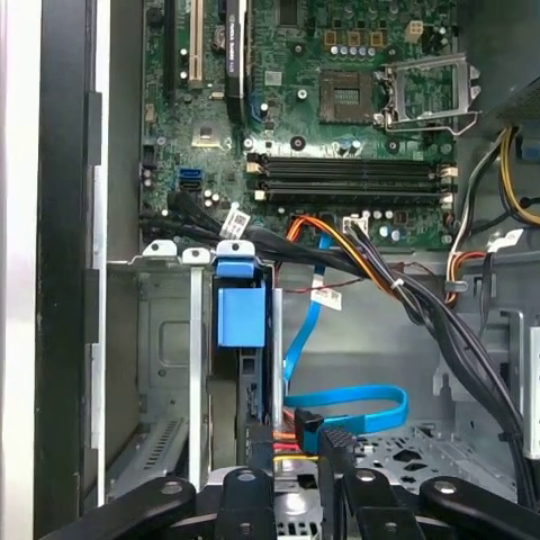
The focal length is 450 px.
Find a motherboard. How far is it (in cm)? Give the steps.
Pixel: (288, 107)
Edges: (143, 119), (449, 126)
Size in pixels = √((449 - 143)² + (126 - 119)²) = 306 px
Actual size ≈ 23.5 cm
Distance from the camera = focal length × actual size / size in pixels = 450 × 23.5 / 306 = 34.6 cm
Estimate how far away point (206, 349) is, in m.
0.211
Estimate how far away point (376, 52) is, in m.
0.349
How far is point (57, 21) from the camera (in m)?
0.184
